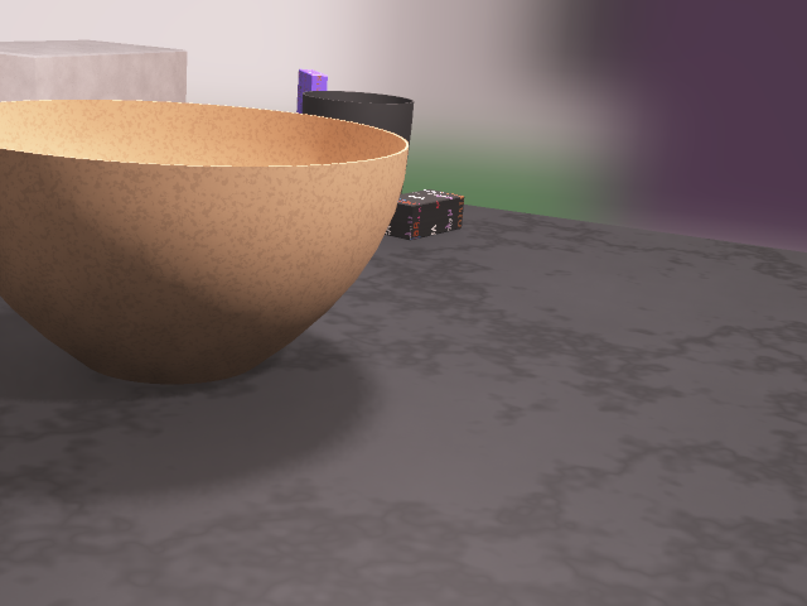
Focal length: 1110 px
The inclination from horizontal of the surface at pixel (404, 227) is 90°.
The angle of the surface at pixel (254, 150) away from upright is 11°.
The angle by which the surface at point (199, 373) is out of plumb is 49°.
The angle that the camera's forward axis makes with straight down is 74°.
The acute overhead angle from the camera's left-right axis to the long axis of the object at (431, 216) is 55°.
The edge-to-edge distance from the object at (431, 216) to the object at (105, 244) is 22.0 centimeters.
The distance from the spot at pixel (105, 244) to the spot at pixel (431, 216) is 44.4 centimeters.
